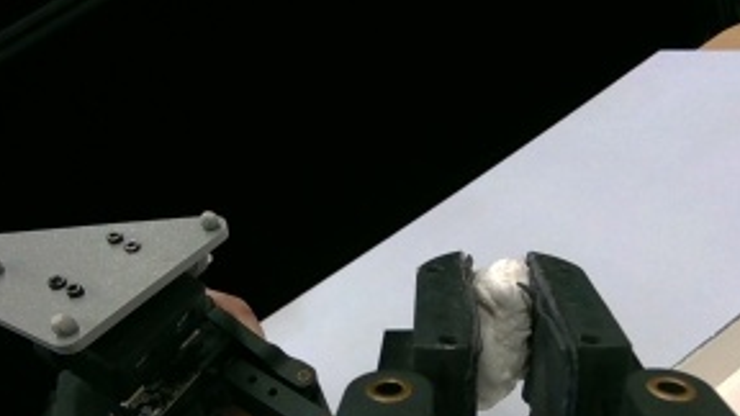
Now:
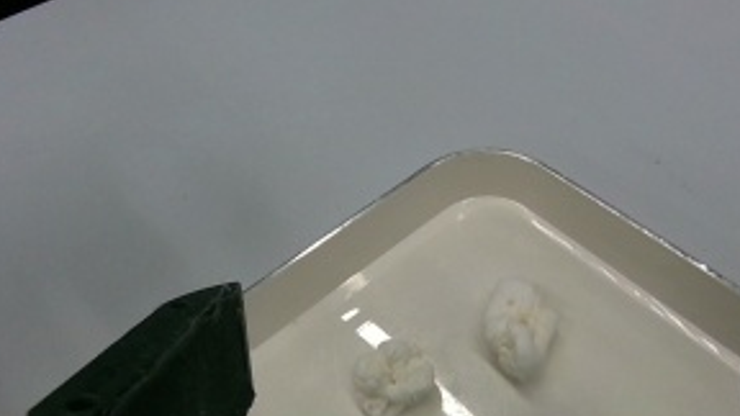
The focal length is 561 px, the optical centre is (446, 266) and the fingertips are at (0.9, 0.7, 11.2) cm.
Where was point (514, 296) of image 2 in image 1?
out of view
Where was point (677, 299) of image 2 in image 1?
out of view
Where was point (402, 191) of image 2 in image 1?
[734, 327]
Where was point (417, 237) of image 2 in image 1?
out of view
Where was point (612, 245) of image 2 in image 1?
out of view
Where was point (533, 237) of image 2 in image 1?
out of view
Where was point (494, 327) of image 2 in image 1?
out of view
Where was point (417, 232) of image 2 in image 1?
out of view
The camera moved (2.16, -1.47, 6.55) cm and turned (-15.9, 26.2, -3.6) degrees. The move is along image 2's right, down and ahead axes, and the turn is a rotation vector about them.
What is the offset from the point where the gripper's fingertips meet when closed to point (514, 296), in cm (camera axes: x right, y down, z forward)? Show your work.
In image 1: out of view, so can't triangulate
Depth ≈ 17.0 cm
Right of the camera = (x - centre x) · depth / focal length = (514 - 446) · 17.0 / 561 = 2.1 cm
Down from the camera = (y - centre y) · depth / focal length = (296 - 266) · 17.0 / 561 = 0.9 cm
Offset = (right, down, depth) - fingertips = (2.1, 0.9, 17.0) - (0.9, 0.7, 11.2) = (1.2, 0.2, 5.8) cm
Between the fingers? no
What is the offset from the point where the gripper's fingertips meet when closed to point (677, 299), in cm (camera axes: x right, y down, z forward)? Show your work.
In image 1: out of view, so can't triangulate
Depth ≈ 17.1 cm
Right of the camera = (x - centre x) · depth / focal length = (677 - 446) · 17.1 / 561 = 7.0 cm
Down from the camera = (y - centre y) · depth / focal length = (299 - 266) · 17.1 / 561 = 1.0 cm
Offset = (right, down, depth) - fingertips = (7.0, 1.0, 17.1) - (0.9, 0.7, 11.2) = (6.1, 0.3, 5.9) cm
Between the fingers? no
